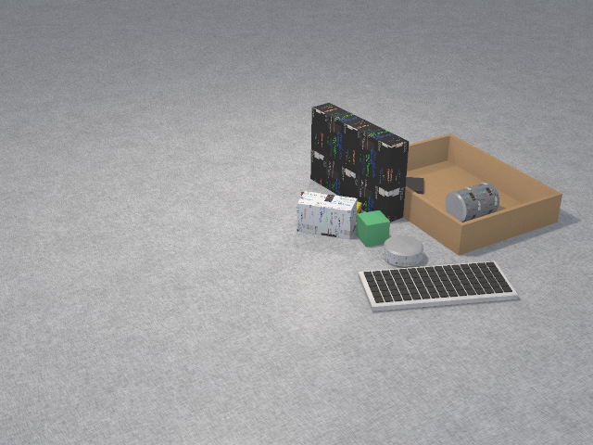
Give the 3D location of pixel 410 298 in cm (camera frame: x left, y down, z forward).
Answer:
(-22.5, 15.2, 170.6)

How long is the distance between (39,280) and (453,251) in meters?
0.89

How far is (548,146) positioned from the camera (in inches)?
94.31

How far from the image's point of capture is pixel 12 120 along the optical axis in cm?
253.1

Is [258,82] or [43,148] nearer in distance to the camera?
[43,148]

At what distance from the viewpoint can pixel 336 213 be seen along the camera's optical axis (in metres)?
1.92

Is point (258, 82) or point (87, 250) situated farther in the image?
point (258, 82)

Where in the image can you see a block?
(372, 228)

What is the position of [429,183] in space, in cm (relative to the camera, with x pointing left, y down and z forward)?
(-33.8, -10.0, 218.6)

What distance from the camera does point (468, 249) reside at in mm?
1893

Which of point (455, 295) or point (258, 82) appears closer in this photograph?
point (455, 295)

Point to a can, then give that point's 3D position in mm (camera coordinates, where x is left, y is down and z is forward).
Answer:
[403,251], at (-227, 62, 1829)

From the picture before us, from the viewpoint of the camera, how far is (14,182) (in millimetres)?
2177

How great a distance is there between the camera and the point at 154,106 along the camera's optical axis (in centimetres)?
263.6

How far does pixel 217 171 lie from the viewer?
2.24 meters

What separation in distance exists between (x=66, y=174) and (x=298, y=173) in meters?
0.60

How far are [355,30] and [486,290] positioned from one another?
6.058 feet

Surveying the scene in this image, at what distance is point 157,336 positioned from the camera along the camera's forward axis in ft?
5.31

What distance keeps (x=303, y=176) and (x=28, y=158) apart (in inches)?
29.14
